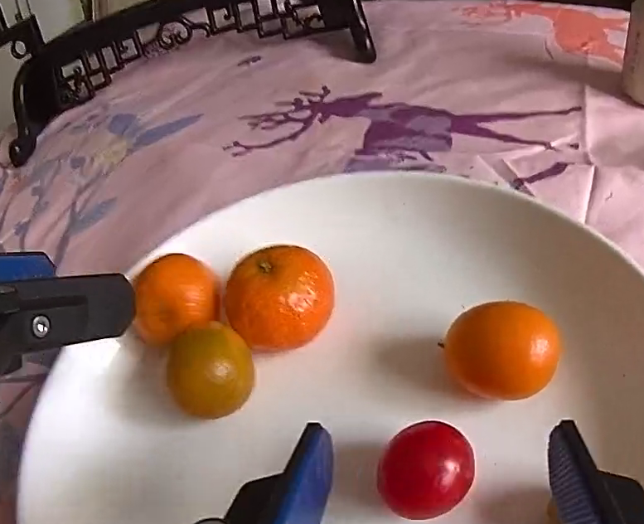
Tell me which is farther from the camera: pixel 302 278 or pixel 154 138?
pixel 154 138

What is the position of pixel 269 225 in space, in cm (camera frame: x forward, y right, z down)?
(24.3, -2.5, -1.8)

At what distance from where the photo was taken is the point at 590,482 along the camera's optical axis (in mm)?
80

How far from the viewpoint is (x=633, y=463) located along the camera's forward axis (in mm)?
134

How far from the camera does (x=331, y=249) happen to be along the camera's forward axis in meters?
0.24

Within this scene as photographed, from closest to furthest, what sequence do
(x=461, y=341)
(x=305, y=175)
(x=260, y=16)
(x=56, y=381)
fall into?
1. (x=461, y=341)
2. (x=56, y=381)
3. (x=305, y=175)
4. (x=260, y=16)

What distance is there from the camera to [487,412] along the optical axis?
0.561 feet

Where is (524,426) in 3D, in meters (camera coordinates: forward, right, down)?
(0.163, 0.070, 0.058)

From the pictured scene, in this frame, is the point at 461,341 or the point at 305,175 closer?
the point at 461,341

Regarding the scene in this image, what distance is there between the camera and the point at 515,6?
0.50 metres

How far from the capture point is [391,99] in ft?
1.19

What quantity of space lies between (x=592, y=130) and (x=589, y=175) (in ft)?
0.21

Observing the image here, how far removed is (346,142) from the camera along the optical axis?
322 millimetres

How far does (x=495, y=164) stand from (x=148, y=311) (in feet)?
0.64

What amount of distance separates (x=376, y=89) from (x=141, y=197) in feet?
0.63

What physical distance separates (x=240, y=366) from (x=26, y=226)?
29.1cm

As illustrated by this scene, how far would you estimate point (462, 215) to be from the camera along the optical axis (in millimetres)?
221

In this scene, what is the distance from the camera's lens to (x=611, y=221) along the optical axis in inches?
8.98

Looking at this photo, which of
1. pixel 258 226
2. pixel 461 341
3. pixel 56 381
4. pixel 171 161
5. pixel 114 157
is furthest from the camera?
pixel 114 157

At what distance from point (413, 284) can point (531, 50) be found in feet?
1.00

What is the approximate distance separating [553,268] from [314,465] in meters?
0.14

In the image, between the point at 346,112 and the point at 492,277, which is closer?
the point at 492,277

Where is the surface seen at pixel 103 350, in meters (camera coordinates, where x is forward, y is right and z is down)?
(0.213, -0.100, 0.036)
